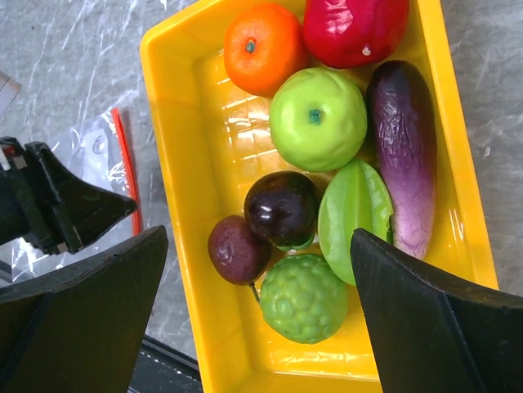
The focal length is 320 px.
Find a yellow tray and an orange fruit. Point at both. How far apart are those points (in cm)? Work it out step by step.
Yellow tray: pixel (211, 126), depth ≈ 34.4 cm
Orange fruit: pixel (264, 48), depth ≈ 25.3 cm
Offset in the image plane ≈ 7.2 cm
Depth offset = 34.4 − 25.3 = 9.1 cm
Straight-line distance = √(offset in the image plane² + depth offset²) = √(7.2² + 9.1²) = 11.6 cm
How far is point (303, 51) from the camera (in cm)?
26.1
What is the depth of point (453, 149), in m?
0.191
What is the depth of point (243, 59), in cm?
26.3
